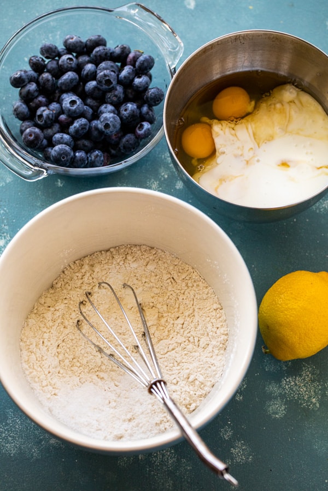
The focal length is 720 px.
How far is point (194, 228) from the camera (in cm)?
62.9
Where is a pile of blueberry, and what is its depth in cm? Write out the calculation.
Location: (85, 101)
Edges: (13, 113), (162, 90)
Apparent size = sqrt((162 - 13)^2 + (113 - 90)^2) = 151 px
True size ≈ 14.3 cm
Depth = focal length * true size / apparent size = 720 * 14.3 / 151 = 68.2 cm
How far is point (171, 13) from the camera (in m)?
0.752
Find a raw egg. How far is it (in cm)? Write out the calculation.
Location: (232, 103)
Edges: (212, 108), (250, 99)
Apparent size = sqrt((250 - 212)^2 + (108 - 99)^2) = 39 px
True size ≈ 3.7 cm
Depth = focal length * true size / apparent size = 720 * 3.7 / 39 = 68.3 cm
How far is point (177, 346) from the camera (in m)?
0.637
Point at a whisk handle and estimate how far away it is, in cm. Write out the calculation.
Location: (198, 442)
Edges: (164, 400), (234, 485)
Apparent size = sqrt((234 - 164)^2 + (485 - 400)^2) = 110 px
True size ≈ 7.8 cm
Depth = focal length * true size / apparent size = 720 * 7.8 / 110 = 51.1 cm
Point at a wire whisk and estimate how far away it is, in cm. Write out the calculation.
Location: (147, 373)
Edges: (88, 291), (232, 484)
Apparent size = sqrt((232 - 88)^2 + (484 - 291)^2) = 241 px
True size ≈ 20.3 cm
Depth = focal length * true size / apparent size = 720 * 20.3 / 241 = 60.6 cm
